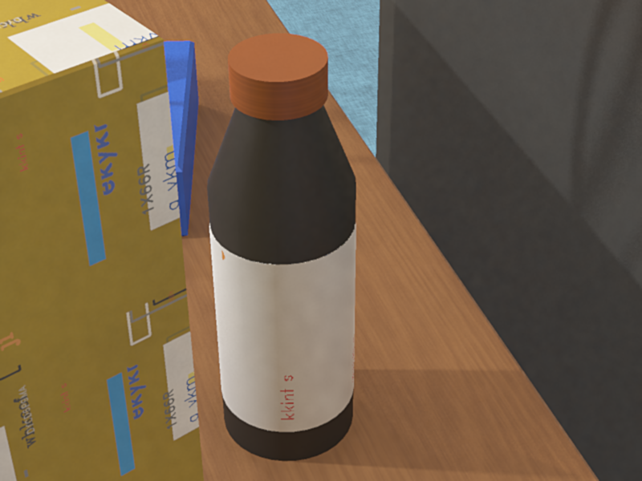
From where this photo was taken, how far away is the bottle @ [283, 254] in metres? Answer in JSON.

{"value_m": 0.389}

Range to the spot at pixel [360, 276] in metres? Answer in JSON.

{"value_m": 0.529}

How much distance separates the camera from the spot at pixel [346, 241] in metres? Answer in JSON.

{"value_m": 0.400}

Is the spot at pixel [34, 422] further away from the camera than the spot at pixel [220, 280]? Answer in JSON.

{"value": false}

